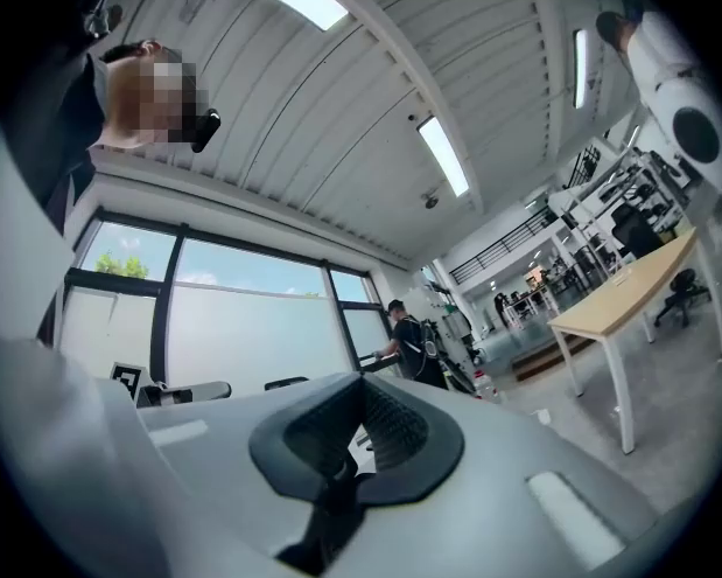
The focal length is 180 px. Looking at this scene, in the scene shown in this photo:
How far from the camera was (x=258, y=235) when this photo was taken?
1600mm

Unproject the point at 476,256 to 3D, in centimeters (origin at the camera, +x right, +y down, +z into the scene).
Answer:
(286.3, -80.3, 383.3)

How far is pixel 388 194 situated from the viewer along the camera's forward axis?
2033mm

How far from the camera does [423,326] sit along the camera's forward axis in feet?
5.47

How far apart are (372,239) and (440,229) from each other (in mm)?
1392

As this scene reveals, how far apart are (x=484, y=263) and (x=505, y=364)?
8.018ft

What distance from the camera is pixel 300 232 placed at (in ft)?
6.04

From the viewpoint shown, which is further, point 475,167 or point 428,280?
point 428,280

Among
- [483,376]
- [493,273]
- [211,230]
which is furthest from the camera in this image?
[493,273]

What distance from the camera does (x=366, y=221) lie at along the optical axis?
2.35 m

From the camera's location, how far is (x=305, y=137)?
1.18 m

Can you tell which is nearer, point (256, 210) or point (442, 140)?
point (442, 140)

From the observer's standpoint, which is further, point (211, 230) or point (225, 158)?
point (211, 230)

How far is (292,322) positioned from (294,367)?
417 millimetres

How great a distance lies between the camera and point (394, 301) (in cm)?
193.1

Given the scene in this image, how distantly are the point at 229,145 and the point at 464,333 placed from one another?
3.50 meters

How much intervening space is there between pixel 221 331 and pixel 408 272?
336.5 cm

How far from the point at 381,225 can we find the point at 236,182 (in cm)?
193.7

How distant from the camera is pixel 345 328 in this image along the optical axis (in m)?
1.93

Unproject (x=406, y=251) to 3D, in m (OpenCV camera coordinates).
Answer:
(0.910, -0.748, 3.392)

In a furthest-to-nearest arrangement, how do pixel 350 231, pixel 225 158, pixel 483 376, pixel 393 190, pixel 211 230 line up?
pixel 350 231 → pixel 393 190 → pixel 483 376 → pixel 211 230 → pixel 225 158

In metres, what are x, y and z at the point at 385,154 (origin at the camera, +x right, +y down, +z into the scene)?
(0.250, -1.394, 1.541)

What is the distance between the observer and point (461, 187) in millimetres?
1735
